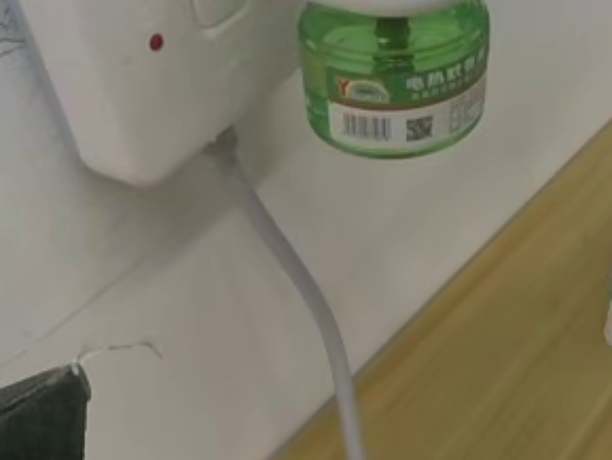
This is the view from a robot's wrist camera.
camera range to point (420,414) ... 36 cm
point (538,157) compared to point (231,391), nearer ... Point (231,391)
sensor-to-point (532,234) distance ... 47 cm
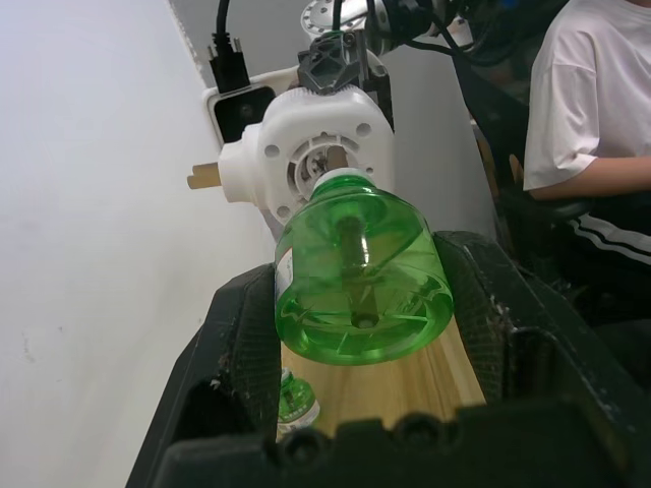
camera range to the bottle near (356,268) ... 9 cm
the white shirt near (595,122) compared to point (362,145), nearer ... Point (362,145)
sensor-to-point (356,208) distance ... 10 cm
